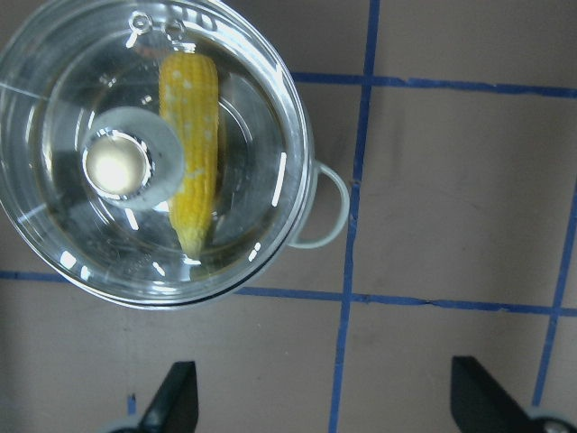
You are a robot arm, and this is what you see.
Is the gap between the fingertips and the bright yellow corn cob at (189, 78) smaller than 50 centimeters? Format: JSON
Answer: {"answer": true}
